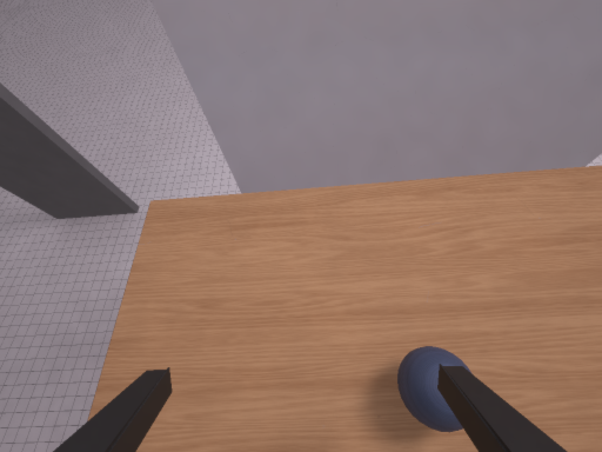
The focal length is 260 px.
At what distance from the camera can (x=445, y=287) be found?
189 mm

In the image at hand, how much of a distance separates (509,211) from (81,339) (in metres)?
1.321

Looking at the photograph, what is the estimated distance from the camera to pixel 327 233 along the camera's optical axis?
217 mm

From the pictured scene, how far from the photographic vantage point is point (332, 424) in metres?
0.157

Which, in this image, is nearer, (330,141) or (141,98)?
(330,141)

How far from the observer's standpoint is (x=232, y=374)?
173 mm

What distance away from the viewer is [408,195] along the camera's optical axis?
0.229 m

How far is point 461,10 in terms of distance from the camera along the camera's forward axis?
31.3 centimetres

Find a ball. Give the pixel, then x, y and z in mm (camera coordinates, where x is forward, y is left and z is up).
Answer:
[423,387], at (132, -61, -80)

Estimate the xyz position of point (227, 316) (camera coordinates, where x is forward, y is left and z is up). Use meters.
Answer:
(0.192, 0.053, -0.065)

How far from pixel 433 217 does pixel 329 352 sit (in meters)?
0.134

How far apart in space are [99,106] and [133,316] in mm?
2038

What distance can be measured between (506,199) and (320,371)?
0.201m

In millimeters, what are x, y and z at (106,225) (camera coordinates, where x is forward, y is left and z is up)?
(1224, 899, 3)

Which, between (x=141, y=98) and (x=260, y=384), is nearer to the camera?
(x=260, y=384)

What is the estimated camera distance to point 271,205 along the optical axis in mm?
235

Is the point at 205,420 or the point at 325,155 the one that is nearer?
the point at 205,420

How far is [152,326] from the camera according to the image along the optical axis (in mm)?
192
